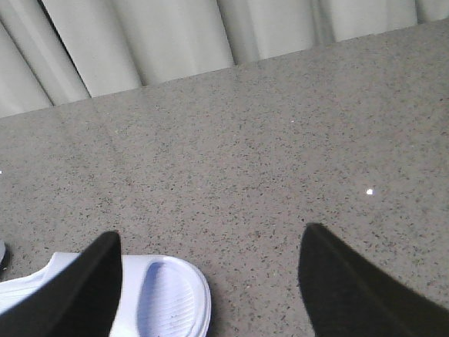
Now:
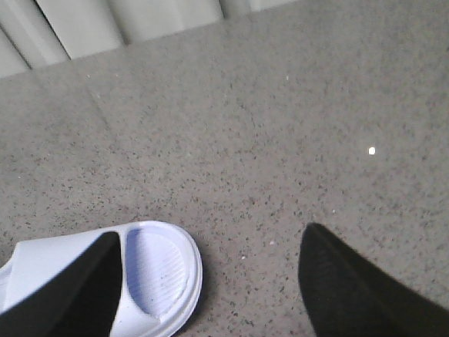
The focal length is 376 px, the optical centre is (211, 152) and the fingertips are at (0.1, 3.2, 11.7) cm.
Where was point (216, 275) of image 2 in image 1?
[222, 302]
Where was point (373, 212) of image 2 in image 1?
[369, 249]
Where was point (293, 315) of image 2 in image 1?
out of view
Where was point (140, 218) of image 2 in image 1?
[152, 247]
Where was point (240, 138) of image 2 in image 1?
[248, 175]
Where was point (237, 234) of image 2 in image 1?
[243, 265]
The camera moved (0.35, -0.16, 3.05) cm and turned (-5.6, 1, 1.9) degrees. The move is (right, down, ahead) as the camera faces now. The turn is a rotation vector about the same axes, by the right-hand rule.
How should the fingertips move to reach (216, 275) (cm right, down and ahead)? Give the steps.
Same point in image 1: (222, 302)
Lens distortion: small
Without the rotation = (222, 302) rotated by (5.6, -1, -1.9) degrees = (219, 261)
Parallax in y = 261 − 275 = -14 px
Pixels from centre = 261 − 152 = 109 px
Depth = (focal length × move down − pixels from centre × move ahead) / parallax = (376 × (-0.16) − 109 × 3.05) / (-14) = (-60.16 − 332.45) / (-14) = -392.61 / (-14) = 28.0 cm
Right of the camera = (x − centre x) × depth / focal length = (216 − 211) × 28.0 / 376 = 0.4 cm
Down from the camera = (y − centre y) × depth / focal length = (275 − 152) × 28.0 / 376 = 9.2 cm
Offset = (right, down, depth) − fingertips = (0.4, 9.2, 28.0) − (0.1, 3.2, 11.7) = (0.3, 6.0, 16.3) cm
Between the fingers? no
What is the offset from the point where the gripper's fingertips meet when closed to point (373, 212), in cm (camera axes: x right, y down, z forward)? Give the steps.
Same point in image 1: (369, 249)
Lens distortion: small
Without the rotation = (369, 249) rotated by (5.6, -1, -1.9) degrees = (361, 205)
Parallax in x = 361 − 373 = -12 px
Pixels from centre = 361 − 211 = 150 px
Depth = (focal length × move right − pixels from centre × move ahead) / parallax = (376 × 0.35 − 150 × 3.05) / (-12) = (131.6 − 457.5) / (-12) = -325.9 / (-12) = 27.2 cm
Right of the camera = (x − centre x) × depth / focal length = (373 − 211) × 27.2 / 376 = 11.7 cm
Down from the camera = (y − centre y) × depth / focal length = (212 − 152) × 27.2 / 376 = 4.3 cm
Offset = (right, down, depth) − fingertips = (11.7, 4.3, 27.2) − (0.1, 3.2, 11.7) = (11.6, 1.1, 15.5) cm
Between the fingers? no
